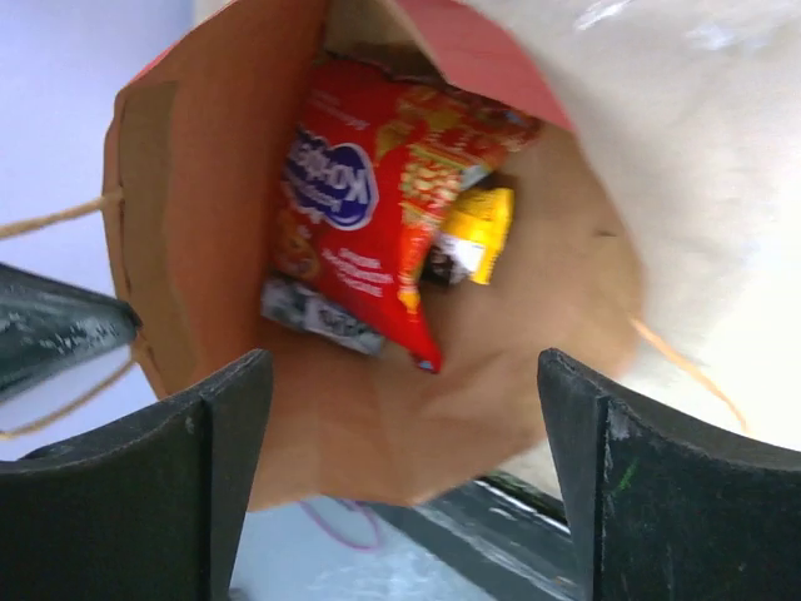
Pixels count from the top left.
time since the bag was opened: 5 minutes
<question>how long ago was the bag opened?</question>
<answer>the bag was opened 5 minutes ago.</answer>
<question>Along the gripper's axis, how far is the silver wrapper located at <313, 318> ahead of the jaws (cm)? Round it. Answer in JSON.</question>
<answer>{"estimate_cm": 18}</answer>
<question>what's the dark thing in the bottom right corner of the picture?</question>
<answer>a black gripper finger</answer>
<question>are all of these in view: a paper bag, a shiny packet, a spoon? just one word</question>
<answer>no</answer>
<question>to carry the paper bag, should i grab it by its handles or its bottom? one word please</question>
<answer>handles</answer>
